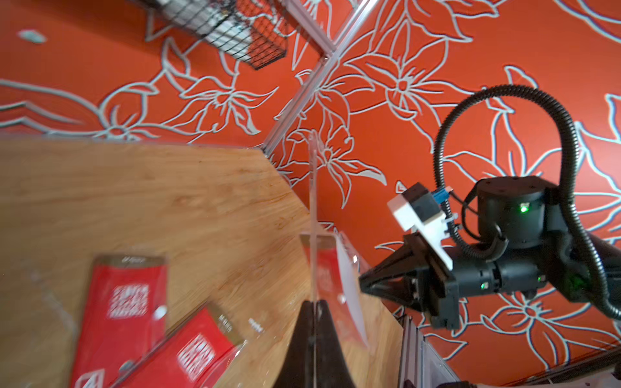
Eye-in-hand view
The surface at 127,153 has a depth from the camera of 16.4 inches.
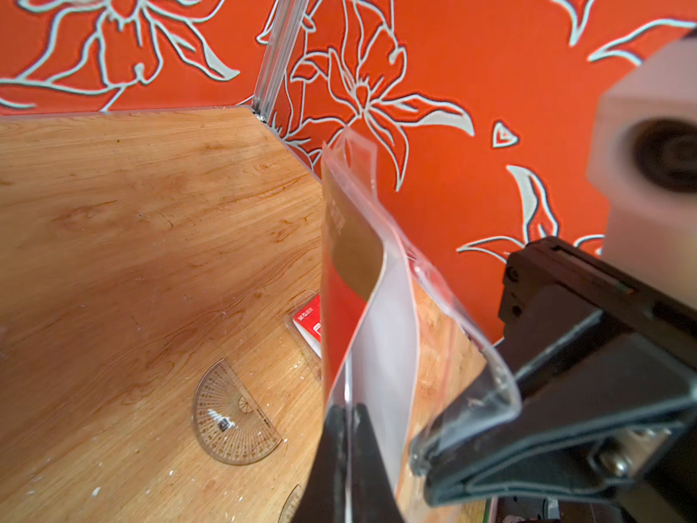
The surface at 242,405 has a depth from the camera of 11.7 inches.
